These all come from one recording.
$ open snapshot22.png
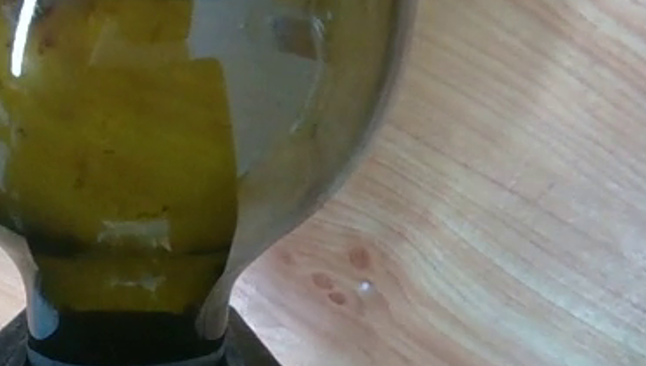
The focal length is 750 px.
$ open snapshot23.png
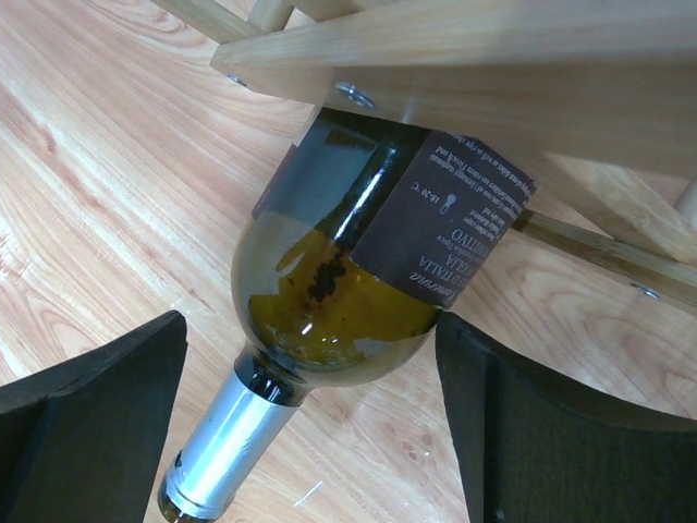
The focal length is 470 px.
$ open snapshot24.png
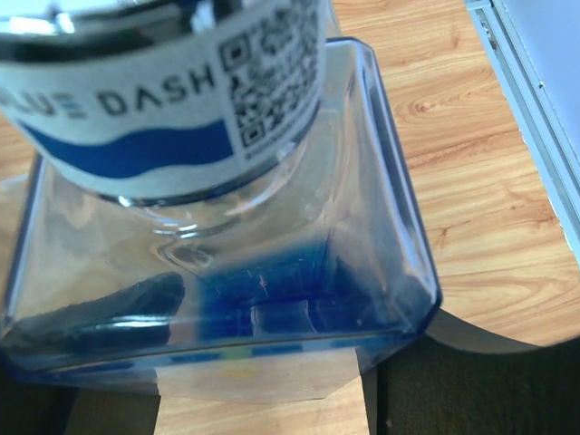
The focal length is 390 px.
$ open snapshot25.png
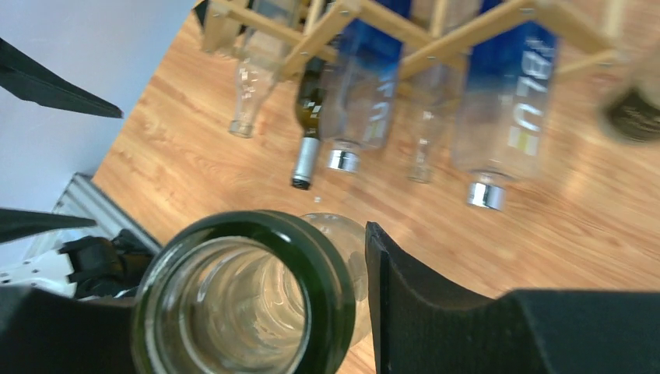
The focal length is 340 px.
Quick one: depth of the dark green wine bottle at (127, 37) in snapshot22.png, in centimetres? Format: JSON {"answer_cm": 8.2}
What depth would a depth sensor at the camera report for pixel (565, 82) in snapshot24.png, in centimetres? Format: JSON {"answer_cm": 39.6}
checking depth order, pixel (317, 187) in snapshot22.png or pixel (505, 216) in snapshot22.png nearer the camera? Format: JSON {"answer": "pixel (317, 187) in snapshot22.png"}
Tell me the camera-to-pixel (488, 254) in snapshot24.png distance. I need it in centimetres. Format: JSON {"answer_cm": 33.7}
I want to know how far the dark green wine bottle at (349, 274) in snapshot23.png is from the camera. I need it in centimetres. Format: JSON {"answer_cm": 12.5}
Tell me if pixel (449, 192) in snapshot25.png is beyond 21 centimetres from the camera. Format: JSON {"answer": true}
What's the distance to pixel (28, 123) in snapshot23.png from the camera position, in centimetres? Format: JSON {"answer_cm": 31.0}
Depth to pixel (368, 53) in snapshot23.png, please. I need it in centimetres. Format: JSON {"answer_cm": 8.8}
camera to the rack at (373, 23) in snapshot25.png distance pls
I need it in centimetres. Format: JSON {"answer_cm": 32.5}
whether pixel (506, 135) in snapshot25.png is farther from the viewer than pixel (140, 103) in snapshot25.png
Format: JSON {"answer": false}
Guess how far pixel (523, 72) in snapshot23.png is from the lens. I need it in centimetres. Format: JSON {"answer_cm": 6.2}
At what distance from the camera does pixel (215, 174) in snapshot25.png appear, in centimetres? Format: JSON {"answer_cm": 61.1}
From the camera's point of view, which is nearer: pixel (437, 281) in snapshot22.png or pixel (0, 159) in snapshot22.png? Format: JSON {"answer": "pixel (0, 159) in snapshot22.png"}
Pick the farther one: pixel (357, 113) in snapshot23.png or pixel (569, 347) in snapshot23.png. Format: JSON {"answer": "pixel (569, 347) in snapshot23.png"}
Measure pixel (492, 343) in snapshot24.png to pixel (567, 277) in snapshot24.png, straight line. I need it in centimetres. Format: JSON {"answer_cm": 32.6}
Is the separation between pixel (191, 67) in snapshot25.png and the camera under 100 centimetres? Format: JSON {"answer": true}
